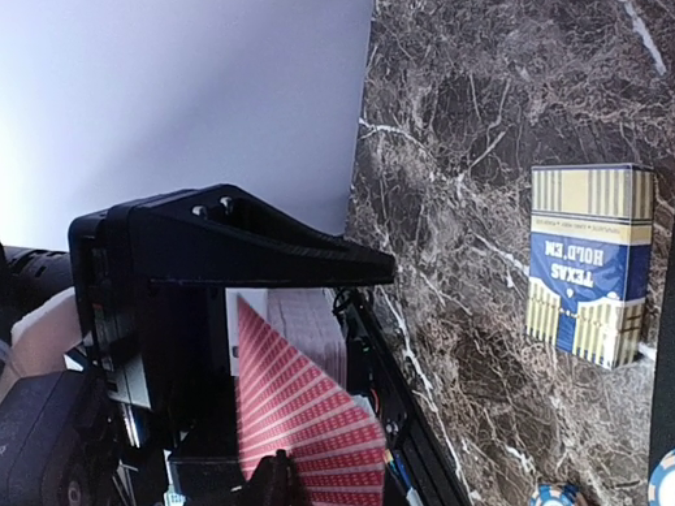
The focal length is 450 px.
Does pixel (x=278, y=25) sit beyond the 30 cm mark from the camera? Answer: yes
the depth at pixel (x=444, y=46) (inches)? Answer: It's about 12.6 in away.
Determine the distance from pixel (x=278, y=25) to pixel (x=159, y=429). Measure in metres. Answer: About 0.454 m, straight-line.
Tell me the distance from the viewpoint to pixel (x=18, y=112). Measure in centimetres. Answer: It's 42.3 cm away.
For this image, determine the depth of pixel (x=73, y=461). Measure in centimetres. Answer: I'd estimate 8.0 cm.
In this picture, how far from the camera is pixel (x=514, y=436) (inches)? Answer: 10.3 in from the camera.
